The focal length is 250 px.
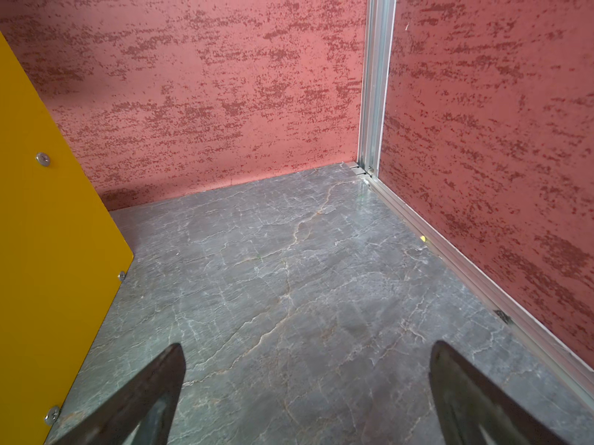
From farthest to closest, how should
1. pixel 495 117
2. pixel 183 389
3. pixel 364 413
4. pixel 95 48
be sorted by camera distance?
1. pixel 95 48
2. pixel 495 117
3. pixel 183 389
4. pixel 364 413

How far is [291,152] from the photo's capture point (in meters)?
0.480

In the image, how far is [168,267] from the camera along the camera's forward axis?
0.302 metres

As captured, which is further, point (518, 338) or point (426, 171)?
point (426, 171)

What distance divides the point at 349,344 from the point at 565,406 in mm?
147

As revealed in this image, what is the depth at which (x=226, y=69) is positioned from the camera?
0.376 meters

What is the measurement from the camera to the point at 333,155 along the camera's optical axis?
1.664 ft

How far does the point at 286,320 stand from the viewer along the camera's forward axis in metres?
0.237

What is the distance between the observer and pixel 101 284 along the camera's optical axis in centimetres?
25.8

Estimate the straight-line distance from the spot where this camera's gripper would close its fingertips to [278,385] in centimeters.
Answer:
12.3

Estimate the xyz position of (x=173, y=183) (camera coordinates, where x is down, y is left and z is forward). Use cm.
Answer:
(-6.5, 21.8, 45.0)

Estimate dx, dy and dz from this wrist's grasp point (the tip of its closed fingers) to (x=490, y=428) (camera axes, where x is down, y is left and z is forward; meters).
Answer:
(-0.001, -0.046, -0.035)

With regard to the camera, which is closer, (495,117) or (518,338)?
(518,338)

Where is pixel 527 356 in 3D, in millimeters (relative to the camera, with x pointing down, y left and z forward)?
(98, -181, 193)

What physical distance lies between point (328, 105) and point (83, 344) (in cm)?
44.6

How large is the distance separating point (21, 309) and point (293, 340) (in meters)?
0.196

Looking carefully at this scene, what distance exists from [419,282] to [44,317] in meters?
0.319

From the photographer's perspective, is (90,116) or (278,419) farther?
(90,116)

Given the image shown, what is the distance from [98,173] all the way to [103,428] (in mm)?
455

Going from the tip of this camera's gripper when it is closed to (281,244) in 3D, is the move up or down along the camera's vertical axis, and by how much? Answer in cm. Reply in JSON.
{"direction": "up", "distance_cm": 2.2}

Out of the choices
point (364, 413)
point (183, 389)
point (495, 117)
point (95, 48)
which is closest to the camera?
point (364, 413)

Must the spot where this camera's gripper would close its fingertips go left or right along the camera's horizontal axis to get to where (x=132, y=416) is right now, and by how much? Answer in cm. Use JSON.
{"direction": "left", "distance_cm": 4.7}

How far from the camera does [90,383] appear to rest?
20.7 centimetres

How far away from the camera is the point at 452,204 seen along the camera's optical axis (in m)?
0.342

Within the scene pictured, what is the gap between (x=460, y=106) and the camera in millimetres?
296

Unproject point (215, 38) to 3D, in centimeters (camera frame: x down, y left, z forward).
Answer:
(-24.6, 11.5, 35.2)

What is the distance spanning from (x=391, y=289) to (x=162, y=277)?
25.1cm
